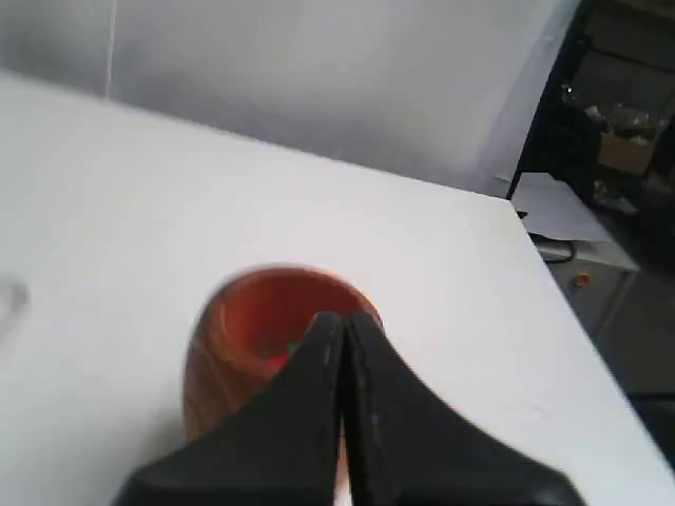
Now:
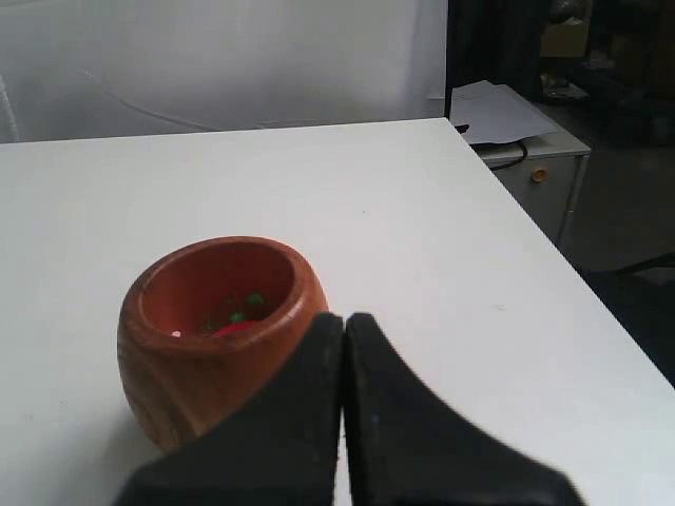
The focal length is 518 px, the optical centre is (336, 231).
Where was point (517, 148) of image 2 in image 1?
[565, 247]
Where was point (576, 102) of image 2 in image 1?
[624, 217]
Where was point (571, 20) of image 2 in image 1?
[638, 138]
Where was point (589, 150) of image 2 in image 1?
[637, 270]
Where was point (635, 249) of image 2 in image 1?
[648, 378]
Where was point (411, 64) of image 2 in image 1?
[491, 141]
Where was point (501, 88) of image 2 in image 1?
[561, 184]
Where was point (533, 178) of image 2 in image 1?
[575, 281]
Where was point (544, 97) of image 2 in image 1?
[593, 203]
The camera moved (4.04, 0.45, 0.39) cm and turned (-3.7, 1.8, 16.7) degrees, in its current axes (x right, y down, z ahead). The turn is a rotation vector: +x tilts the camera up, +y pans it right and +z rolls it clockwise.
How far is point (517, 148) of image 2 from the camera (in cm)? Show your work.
Match in image 1: (565, 247)
Lens distortion: small
Corrected for the turn = (565, 247) rotated by (3.7, -1.8, -16.7) degrees = (537, 150)
Parallax in x = 537 - 517 = 20 px
Pixels from centre = 537 - 336 = 201 px
Depth = (focal length * move right - pixels from centre * move ahead) / parallax = (518 * 4.04 - 201 * 0.39) / 20 = (2092.72 - 78.39) / 20 = 2014.33 / 20 = 100.7 cm
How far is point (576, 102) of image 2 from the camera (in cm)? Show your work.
Match in image 1: (624, 217)
Lens distortion: small
Corrected for the turn = (624, 217) rotated by (3.7, -1.8, -16.7) degrees = (585, 105)
Parallax in x = 585 - 576 = 9 px, too small to triangulate
Depth ~ 268.2 cm
